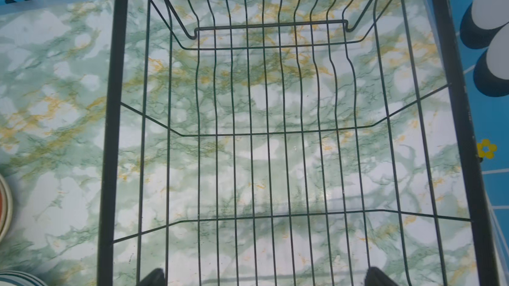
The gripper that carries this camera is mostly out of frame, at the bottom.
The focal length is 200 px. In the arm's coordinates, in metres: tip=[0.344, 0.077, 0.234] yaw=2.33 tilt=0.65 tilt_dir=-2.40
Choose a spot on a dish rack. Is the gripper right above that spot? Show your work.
Dish rack: at (291, 165)
Where the gripper would land: (258, 227)
Gap right in the image: about 0.051 m
Gap up in the image: about 0.090 m
Image right, in the arm's axes = (cos(yaw), sin(yaw)) = (cos(2.33), sin(2.33)) = (-0.688, 0.725)
Image up, in the arm's axes = (-sin(yaw), cos(yaw)) = (-0.725, -0.688)
Move = gap right * image right + gap up * image up = 0.051 * (-0.688, 0.725) + 0.090 * (-0.725, -0.688) = (-0.100, -0.025) m
Goal = tip + move = (0.344, 0.077) + (-0.100, -0.025) = (0.244, 0.052) m
Distance to move = sqrt((-0.100)^2 + (-0.025)^2) = 0.103 m
Lined up (within 0.02 m)? 0.103 >= 0.02, so no
